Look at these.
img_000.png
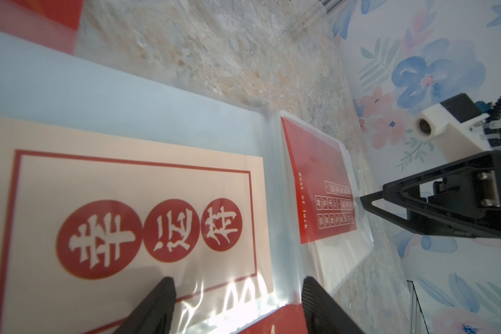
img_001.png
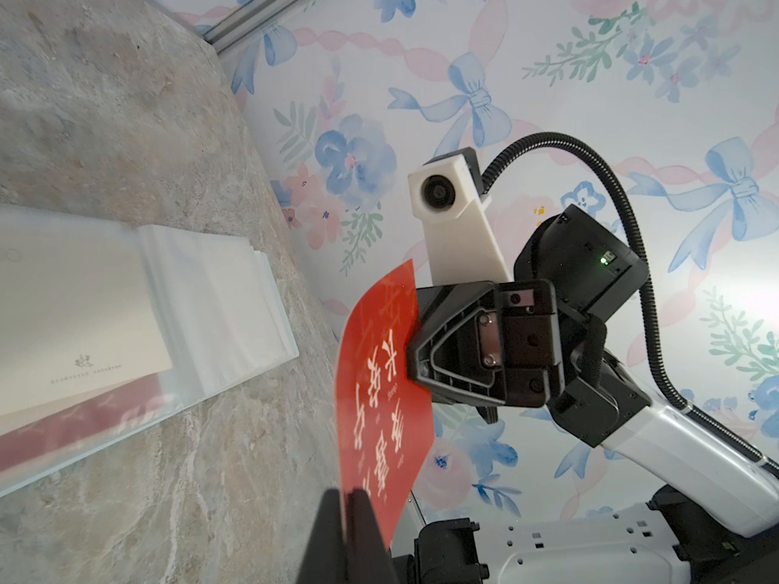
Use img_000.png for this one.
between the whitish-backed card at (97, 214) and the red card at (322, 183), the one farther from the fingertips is the red card.
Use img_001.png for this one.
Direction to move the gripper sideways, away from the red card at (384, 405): left.
